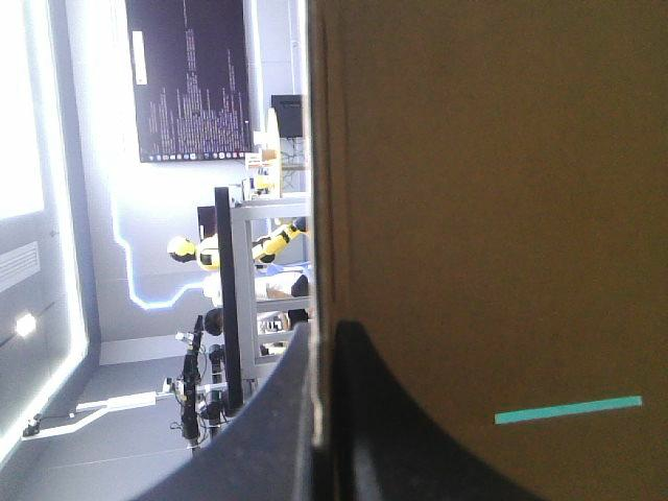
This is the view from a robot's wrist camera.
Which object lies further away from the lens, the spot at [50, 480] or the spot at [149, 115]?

spot at [149, 115]

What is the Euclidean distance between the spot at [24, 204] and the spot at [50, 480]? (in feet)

7

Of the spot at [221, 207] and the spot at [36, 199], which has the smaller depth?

spot at [221, 207]

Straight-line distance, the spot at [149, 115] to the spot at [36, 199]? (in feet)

4

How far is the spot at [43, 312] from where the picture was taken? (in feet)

14

